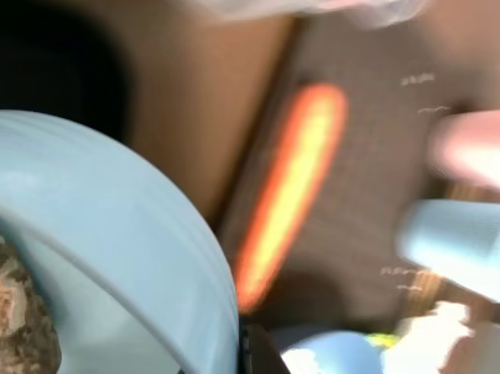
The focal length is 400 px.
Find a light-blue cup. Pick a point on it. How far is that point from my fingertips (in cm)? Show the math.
Where the fingertips would meet: at (229, 344), depth ≈ 9.5 cm
Light-blue cup: at (485, 244), depth ≈ 28.6 cm
Ahead = object depth − fingertip depth = 28.6 − 9.5 = 19.1 cm
Right of the fingertips ≈ 18.3 cm
Down from the fingertips ≈ -0.4 cm
Distance = √(ahead² + right² + down²) = √(19.1² + 18.3² + (-0.4)²) = 26.5 cm
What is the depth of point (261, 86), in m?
0.23
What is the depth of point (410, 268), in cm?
38.0
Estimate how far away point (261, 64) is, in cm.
22.9
